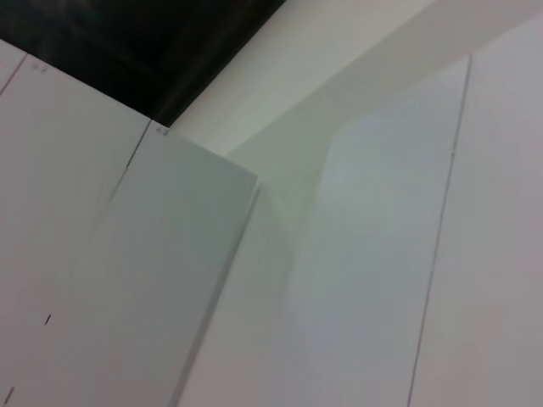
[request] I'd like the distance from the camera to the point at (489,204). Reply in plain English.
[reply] I'd say 73.5 centimeters.
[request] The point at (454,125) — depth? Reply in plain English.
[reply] The camera is 88.0 centimeters from the point at (454,125).
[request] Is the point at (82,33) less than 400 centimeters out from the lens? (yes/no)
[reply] yes
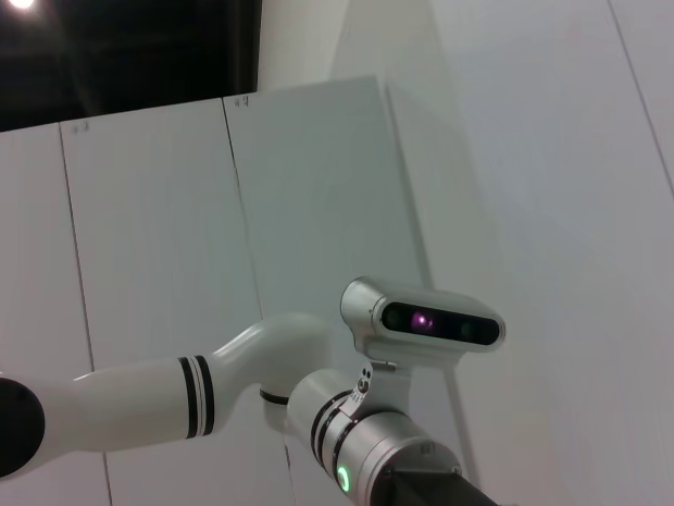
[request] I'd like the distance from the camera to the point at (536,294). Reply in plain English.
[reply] I'd say 94.4 centimeters.
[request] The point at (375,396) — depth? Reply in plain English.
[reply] The camera is 41.7 centimeters from the point at (375,396).
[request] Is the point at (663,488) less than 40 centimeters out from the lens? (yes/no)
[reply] no
